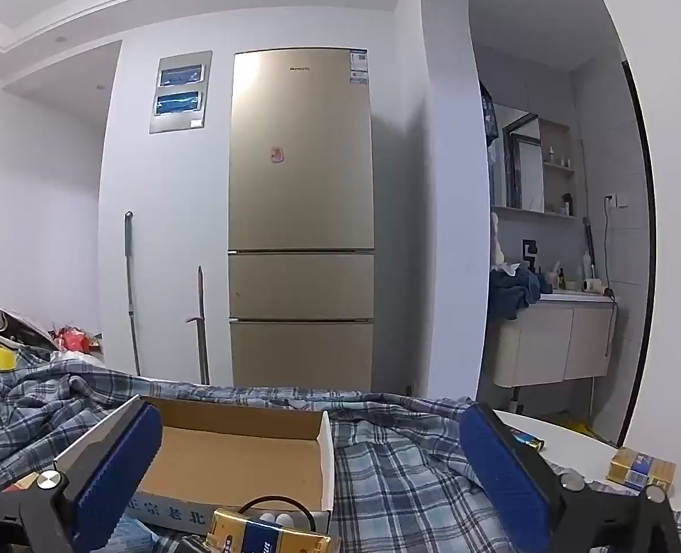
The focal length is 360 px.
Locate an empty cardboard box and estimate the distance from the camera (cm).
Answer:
[239,456], 34.0 cm

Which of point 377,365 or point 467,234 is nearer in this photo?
point 467,234

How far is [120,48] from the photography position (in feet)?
5.55

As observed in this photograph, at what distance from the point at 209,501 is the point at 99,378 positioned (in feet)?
0.98

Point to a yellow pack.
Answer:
[642, 467]

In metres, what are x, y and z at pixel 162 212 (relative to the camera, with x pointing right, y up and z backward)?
(-0.936, 0.353, -1.694)

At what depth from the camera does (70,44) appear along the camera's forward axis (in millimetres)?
1526

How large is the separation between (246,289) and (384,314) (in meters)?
0.78

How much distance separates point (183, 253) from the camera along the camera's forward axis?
5.620 feet

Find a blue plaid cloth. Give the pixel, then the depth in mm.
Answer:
(413, 500), 277 mm

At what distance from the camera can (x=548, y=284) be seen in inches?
54.33

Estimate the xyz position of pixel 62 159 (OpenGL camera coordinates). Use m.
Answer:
(-2.545, 1.164, -2.426)

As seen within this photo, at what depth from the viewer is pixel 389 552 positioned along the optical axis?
20.9 centimetres

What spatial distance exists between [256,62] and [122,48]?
1.29m

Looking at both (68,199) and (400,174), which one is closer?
(400,174)

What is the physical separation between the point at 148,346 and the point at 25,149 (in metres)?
2.23

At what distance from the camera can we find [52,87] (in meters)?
1.89

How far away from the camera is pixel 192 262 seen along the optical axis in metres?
1.72

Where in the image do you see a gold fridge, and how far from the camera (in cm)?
[301,217], 124.4 cm

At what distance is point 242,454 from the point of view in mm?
343
